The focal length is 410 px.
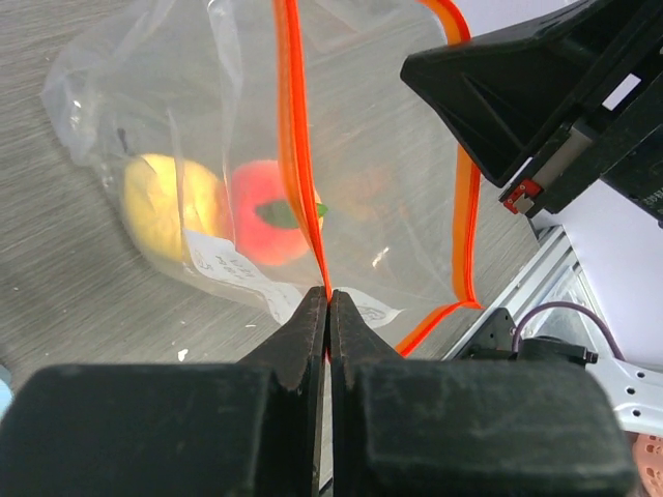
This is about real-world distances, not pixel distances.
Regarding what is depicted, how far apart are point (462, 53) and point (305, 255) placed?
0.263 m

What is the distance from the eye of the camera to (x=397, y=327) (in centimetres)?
46.8

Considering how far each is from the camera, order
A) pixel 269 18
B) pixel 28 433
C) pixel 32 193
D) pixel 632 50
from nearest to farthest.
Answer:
1. pixel 28 433
2. pixel 632 50
3. pixel 32 193
4. pixel 269 18

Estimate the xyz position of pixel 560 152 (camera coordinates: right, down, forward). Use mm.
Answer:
(83, -36, 146)

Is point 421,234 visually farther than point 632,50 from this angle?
Yes

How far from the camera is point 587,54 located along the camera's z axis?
0.438ft

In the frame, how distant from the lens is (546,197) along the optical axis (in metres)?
0.160

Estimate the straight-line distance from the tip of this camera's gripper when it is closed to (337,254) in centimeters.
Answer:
28.9

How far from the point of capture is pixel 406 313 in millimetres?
478

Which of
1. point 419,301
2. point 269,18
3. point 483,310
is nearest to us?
point 269,18

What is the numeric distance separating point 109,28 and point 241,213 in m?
0.194

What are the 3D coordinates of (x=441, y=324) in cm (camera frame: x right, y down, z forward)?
(13.7, 9.2, 50.5)

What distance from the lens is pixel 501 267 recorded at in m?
0.577

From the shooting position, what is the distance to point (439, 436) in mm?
31

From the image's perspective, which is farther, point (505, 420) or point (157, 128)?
point (157, 128)

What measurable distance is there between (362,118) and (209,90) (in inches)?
6.93

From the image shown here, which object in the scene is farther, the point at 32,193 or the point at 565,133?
the point at 32,193

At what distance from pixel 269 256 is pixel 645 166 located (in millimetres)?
304

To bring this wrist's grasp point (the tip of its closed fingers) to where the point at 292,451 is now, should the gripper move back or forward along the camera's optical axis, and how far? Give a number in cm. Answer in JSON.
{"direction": "back", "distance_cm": 9.5}

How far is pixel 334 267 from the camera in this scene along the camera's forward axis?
43.4 cm

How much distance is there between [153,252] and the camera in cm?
33.8

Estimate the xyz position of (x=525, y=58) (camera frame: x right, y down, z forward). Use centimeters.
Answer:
(7.3, -7.3, 15.3)

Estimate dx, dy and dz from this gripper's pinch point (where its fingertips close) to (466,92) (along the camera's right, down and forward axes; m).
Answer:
(0.063, -0.088, 0.033)

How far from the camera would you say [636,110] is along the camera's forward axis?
0.119 meters

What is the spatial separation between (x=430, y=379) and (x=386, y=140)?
1.589ft

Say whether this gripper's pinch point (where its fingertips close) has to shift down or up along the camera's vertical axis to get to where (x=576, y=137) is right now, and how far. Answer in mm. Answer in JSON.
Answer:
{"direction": "up", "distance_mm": 56}
